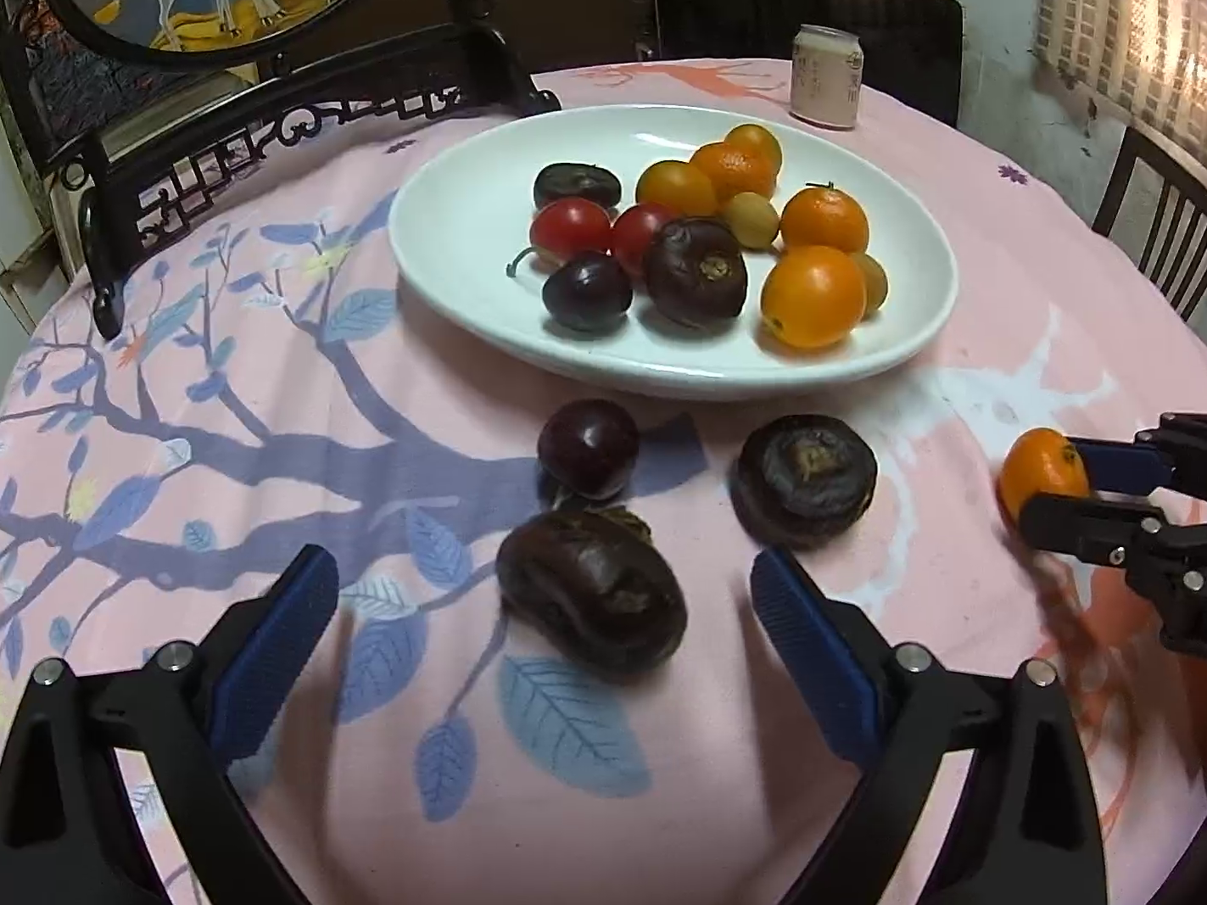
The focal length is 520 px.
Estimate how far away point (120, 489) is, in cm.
16.7
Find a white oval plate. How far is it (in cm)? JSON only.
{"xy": [457, 219], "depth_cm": 23.7}
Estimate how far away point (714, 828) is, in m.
0.084
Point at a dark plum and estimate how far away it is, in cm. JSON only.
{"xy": [589, 448], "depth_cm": 13.0}
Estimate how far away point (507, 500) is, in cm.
15.0
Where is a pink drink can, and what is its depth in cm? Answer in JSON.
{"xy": [824, 78], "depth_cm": 32.9}
